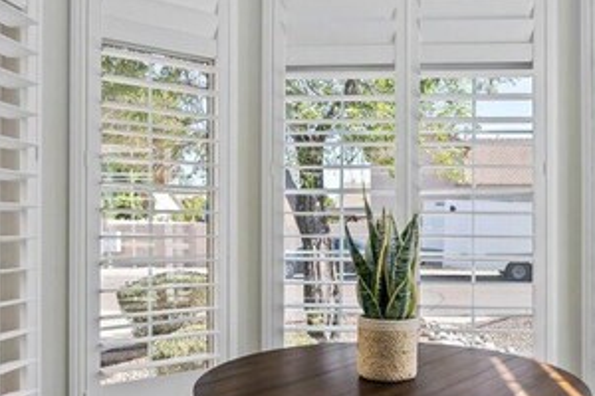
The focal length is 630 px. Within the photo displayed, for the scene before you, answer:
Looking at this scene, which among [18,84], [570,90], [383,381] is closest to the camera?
[383,381]

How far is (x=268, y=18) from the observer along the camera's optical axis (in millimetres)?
2984

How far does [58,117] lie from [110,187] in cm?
32

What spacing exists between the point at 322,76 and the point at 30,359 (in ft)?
5.44

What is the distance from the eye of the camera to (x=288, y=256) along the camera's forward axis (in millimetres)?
2920

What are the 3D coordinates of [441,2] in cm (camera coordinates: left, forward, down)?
(-67, 286, -89)

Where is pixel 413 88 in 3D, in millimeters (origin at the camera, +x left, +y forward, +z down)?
(-537, 2857, -501)

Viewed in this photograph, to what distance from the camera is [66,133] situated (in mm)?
2572

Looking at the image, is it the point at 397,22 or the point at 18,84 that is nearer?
the point at 18,84

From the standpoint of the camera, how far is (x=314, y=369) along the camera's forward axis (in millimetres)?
1987

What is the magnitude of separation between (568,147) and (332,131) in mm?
1065

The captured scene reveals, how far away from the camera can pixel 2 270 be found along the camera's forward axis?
2128 mm

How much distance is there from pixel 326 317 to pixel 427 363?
34.9 inches

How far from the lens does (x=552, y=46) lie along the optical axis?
275 centimetres

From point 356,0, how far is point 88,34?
1167 mm

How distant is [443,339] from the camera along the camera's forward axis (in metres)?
2.79

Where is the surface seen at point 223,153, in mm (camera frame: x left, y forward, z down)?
(319, 2874, -197)

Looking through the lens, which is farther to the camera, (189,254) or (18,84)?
(189,254)

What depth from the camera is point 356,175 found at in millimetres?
2860

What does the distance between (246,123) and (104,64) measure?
0.66 m

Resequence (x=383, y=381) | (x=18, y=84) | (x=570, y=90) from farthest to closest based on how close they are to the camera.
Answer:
(x=570, y=90) > (x=18, y=84) > (x=383, y=381)

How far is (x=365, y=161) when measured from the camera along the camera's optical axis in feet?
9.41
